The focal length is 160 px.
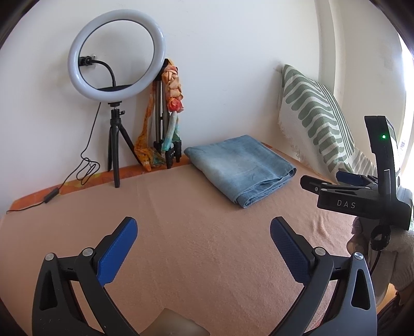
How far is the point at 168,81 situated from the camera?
12.20 inches

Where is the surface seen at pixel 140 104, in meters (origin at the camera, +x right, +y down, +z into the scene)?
(-0.167, -0.176, 0.366)

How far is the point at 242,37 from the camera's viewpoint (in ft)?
1.265

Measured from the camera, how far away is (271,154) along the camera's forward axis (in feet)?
1.470

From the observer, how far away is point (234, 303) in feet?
0.525

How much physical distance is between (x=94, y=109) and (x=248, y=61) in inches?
19.84

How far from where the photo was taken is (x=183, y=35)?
0.313 metres

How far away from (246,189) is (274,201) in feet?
0.263

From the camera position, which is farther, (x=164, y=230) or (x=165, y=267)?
(x=164, y=230)

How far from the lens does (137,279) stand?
0.181 metres

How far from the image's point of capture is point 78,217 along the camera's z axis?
0.257 metres

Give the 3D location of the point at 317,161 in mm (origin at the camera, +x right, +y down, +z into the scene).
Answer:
(447, -42, 525)

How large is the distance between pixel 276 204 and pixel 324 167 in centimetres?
35.7

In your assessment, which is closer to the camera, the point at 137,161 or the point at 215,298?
the point at 215,298

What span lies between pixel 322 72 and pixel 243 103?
0.795 meters

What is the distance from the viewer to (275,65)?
508 mm
